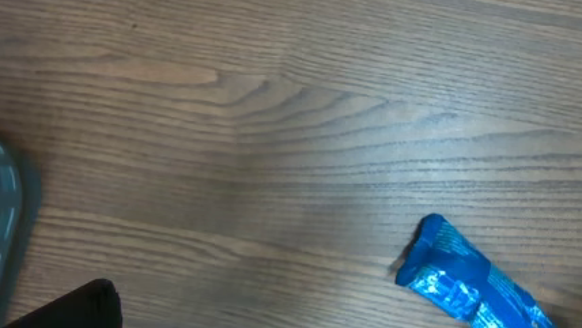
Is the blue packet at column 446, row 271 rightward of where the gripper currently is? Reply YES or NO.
YES
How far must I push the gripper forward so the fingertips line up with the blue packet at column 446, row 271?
16.8 centimetres ahead.
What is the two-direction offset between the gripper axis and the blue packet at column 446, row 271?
It's 7.0 centimetres right and 13.9 centimetres down in the gripper's frame.
